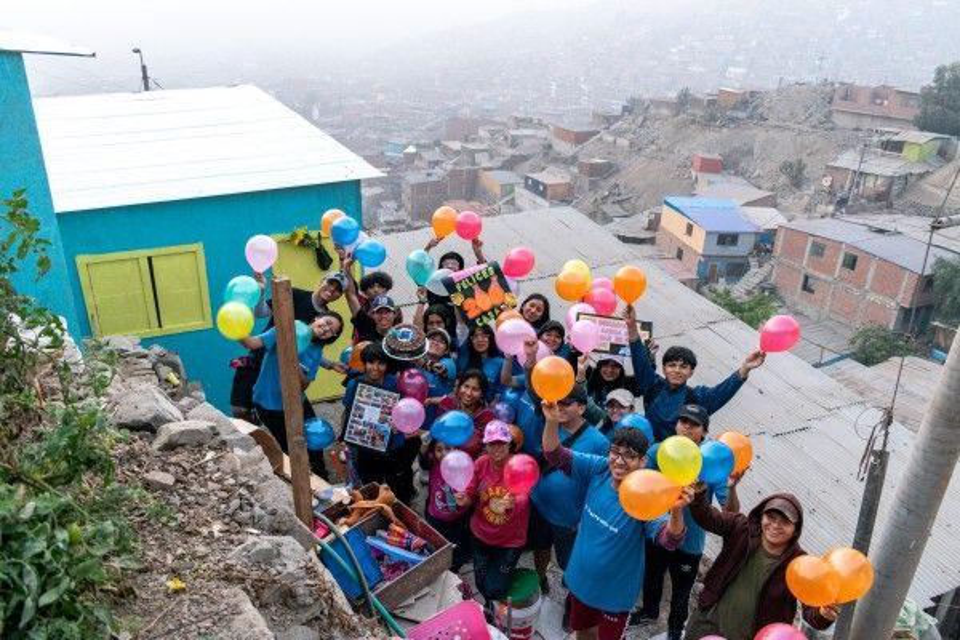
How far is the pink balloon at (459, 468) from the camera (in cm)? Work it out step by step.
Endpoints: (457, 449), (457, 492)
Physical span ≈ 25.5 cm
Span in the image = 492 − 449 = 43 px
Focal length ≈ 700 px
Distance = focal length × physical span ÷ span in the image = 700 × 25.5 ÷ 43 = 415.1 cm
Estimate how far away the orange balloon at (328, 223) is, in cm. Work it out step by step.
Endpoints: (341, 210), (322, 235)
Physical span ≈ 30.3 cm
Span in the image = √((341 − 322)² + (235 − 210)²) = 31 px
Distance = focal length × physical span ÷ span in the image = 700 × 30.3 ÷ 31 = 684.2 cm
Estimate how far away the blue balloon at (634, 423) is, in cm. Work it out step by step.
Endpoints: (616, 422), (654, 440)
Physical span ≈ 24.8 cm
Span in the image = √((654 − 616)² + (440 − 422)²) = 42 px
Distance = focal length × physical span ÷ span in the image = 700 × 24.8 ÷ 42 = 413.3 cm
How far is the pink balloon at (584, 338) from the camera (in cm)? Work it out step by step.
Endpoints: (584, 319), (584, 353)
Physical span ≈ 24.8 cm
Span in the image = 353 − 319 = 34 px
Distance = focal length × physical span ÷ span in the image = 700 × 24.8 ÷ 34 = 510.6 cm
